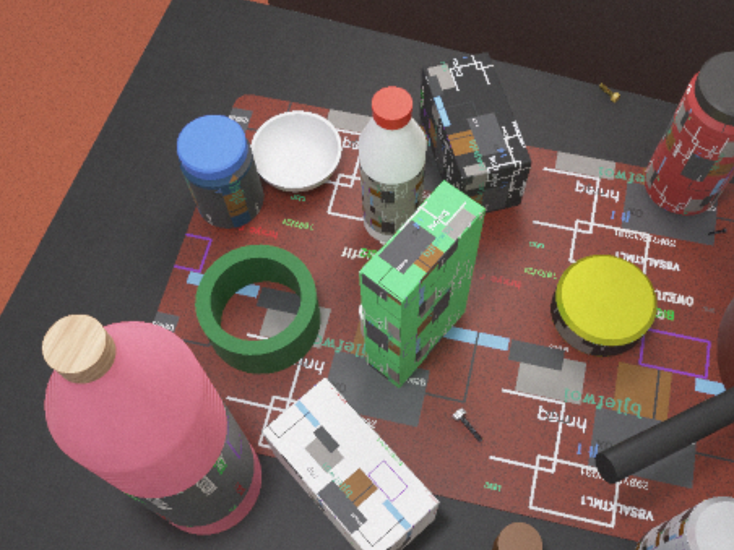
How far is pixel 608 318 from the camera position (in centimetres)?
69.0

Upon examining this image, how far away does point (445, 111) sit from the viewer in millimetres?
739

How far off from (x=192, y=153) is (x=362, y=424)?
0.880ft

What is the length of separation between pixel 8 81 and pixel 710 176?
158.0 centimetres

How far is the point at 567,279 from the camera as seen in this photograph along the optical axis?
70.7cm

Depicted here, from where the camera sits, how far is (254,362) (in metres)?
0.688

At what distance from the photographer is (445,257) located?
563 mm

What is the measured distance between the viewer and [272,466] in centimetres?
68.1

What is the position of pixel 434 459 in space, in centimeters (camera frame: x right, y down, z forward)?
(5.6, 15.2, 67.8)

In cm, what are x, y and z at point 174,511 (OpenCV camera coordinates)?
(-13.1, 16.2, 56.2)

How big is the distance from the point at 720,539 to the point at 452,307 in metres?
0.264

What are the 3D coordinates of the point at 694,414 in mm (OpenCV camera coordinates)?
(221, 94, 555)

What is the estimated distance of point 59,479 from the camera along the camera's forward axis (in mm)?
682

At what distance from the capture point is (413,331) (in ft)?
2.031

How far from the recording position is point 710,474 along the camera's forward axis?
66.6 cm
